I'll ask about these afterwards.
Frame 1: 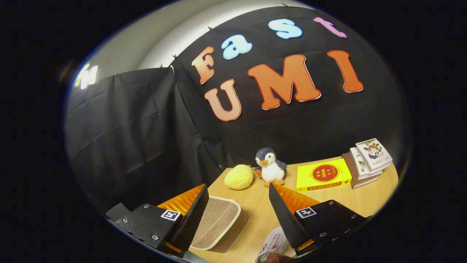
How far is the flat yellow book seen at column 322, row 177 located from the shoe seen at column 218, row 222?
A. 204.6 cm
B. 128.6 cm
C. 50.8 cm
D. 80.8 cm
C.
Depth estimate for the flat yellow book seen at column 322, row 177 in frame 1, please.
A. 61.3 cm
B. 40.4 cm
B.
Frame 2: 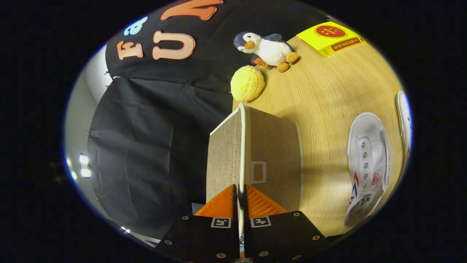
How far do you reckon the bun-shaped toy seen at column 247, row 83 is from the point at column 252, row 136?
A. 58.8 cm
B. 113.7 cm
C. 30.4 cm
C.
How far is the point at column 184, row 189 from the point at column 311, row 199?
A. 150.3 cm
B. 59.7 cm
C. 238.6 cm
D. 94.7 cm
D.
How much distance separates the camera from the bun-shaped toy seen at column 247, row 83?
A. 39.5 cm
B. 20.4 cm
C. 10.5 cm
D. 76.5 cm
A.
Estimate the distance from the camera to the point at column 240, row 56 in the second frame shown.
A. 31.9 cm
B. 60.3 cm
B.
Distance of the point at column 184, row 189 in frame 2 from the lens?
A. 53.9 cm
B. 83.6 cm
B.
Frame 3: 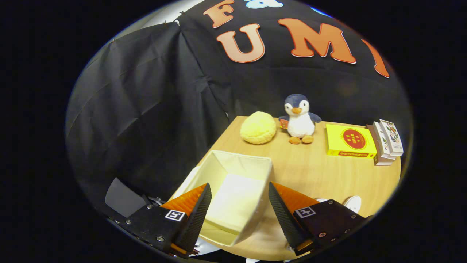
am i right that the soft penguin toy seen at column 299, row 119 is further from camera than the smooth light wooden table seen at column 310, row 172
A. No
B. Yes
B.
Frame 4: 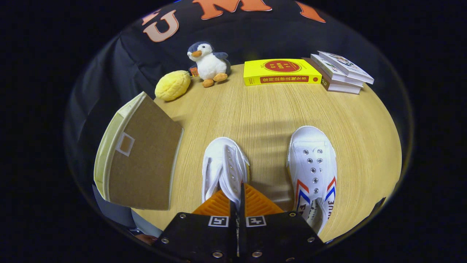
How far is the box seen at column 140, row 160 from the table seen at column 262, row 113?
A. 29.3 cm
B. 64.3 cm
A.
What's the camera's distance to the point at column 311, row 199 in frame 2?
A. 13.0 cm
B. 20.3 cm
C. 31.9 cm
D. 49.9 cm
B.
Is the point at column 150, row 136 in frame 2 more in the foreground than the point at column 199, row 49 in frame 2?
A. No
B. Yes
A.
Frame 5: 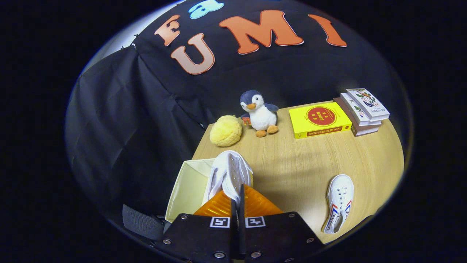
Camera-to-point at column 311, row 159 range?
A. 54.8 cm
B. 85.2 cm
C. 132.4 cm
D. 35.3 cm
D.
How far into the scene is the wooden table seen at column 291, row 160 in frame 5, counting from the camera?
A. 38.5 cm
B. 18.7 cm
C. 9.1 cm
A.
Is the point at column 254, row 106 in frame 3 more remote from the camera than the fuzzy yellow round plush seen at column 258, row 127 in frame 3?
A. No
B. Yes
B.
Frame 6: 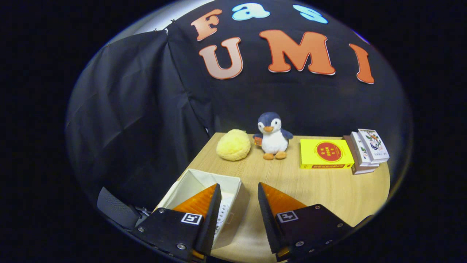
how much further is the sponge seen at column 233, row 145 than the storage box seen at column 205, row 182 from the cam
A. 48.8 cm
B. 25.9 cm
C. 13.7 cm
C.
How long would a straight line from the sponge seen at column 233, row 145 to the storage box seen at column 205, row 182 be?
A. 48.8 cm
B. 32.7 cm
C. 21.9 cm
C.
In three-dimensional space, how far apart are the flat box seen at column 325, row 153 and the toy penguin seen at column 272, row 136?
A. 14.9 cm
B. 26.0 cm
B.
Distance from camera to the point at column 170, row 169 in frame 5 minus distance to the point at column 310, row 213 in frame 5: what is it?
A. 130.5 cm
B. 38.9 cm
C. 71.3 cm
C.
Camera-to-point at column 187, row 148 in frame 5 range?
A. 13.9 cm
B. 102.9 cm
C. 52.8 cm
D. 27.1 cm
B.
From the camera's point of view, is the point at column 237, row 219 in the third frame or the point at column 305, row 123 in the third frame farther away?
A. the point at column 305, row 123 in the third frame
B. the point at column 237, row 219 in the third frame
A.
